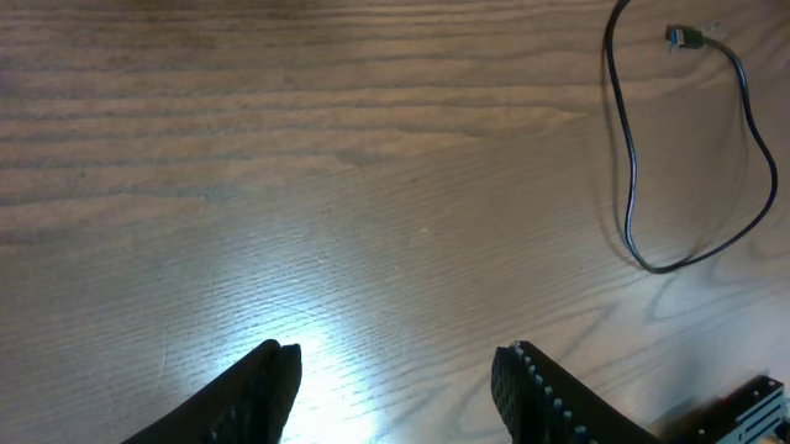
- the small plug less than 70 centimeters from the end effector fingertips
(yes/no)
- Yes.
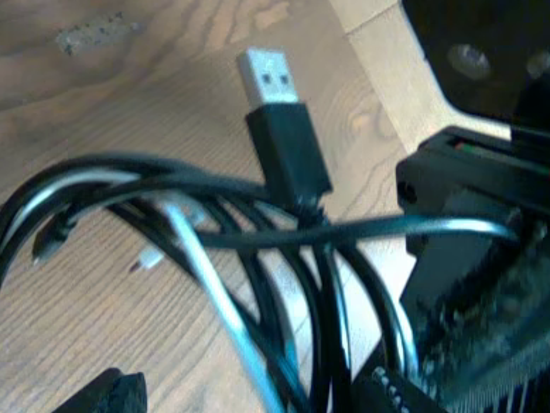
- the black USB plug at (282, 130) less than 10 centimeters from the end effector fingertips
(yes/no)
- Yes.
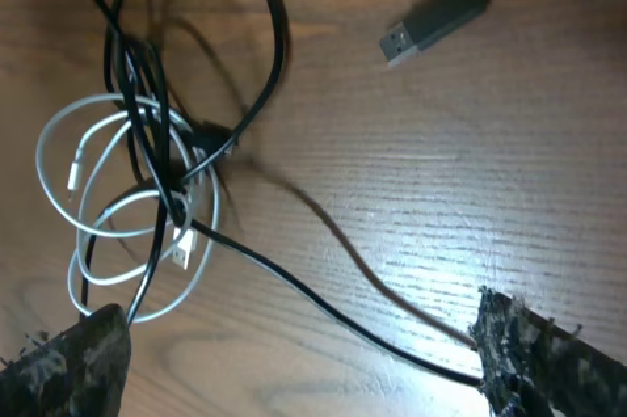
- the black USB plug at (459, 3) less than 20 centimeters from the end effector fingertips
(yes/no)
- Yes.
